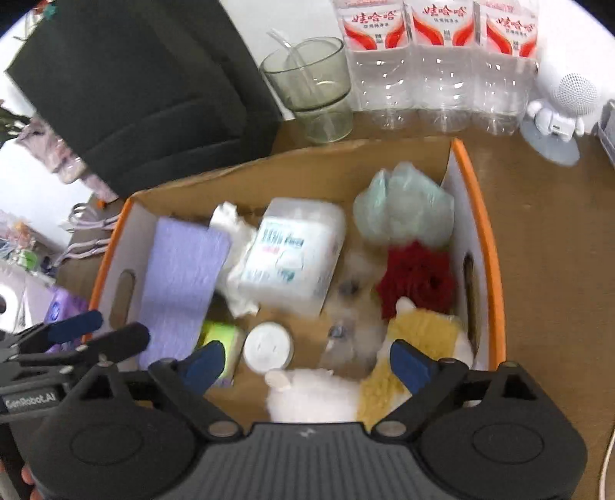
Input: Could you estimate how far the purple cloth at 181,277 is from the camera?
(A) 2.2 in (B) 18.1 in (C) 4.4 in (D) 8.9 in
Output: (D)
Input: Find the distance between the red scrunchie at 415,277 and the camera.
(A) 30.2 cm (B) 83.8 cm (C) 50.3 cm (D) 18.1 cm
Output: (D)
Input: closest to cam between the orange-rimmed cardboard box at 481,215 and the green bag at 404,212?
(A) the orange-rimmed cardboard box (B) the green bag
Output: (A)
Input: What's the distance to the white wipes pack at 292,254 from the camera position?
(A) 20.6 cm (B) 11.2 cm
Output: (A)
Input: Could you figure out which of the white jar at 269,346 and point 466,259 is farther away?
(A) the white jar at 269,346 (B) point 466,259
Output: (A)
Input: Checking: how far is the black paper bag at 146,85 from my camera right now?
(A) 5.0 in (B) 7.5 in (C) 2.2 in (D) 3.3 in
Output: (B)
